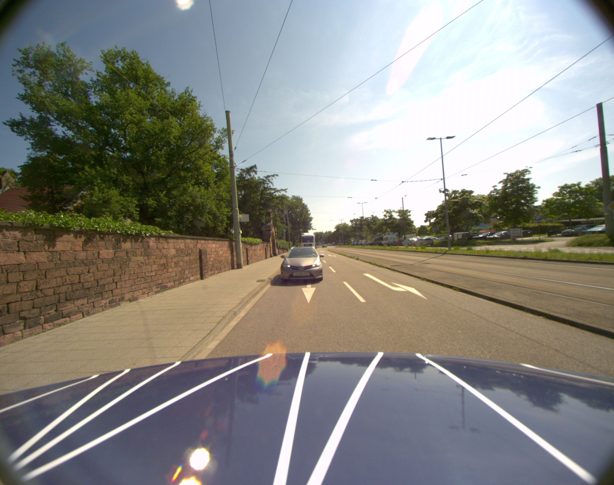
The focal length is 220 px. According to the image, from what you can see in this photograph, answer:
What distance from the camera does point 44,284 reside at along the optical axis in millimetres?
4122

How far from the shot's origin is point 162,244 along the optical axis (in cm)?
753

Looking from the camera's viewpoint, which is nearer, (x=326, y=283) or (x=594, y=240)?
(x=326, y=283)

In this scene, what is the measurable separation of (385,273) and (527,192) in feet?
102

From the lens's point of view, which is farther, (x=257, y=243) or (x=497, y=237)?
(x=497, y=237)

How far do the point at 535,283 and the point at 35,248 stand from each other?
12709mm

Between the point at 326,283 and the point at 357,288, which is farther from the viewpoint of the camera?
the point at 326,283

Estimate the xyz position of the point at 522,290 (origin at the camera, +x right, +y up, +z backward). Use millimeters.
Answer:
(6166, -1322, -6193)

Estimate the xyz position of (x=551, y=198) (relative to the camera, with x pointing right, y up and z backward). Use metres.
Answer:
(45.22, 8.69, -40.12)

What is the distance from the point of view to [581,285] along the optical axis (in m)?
6.27

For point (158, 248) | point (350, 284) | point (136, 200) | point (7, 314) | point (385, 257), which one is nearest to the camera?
point (7, 314)

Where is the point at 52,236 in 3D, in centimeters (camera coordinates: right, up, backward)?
(-495, 17, -418)

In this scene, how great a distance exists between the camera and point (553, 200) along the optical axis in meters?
39.7

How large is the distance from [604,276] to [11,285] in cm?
1529

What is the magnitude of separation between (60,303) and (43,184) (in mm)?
20918

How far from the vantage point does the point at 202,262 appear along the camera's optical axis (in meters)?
9.88

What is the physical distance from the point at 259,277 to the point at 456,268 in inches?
395

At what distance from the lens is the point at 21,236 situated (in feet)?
12.3

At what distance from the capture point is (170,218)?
59.1ft

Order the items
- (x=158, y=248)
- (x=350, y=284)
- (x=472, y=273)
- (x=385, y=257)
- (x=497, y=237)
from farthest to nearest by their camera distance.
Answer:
(x=497, y=237), (x=385, y=257), (x=472, y=273), (x=350, y=284), (x=158, y=248)

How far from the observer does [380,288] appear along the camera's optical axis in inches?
307

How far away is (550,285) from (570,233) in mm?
43900

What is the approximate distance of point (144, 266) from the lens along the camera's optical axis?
6.61 metres
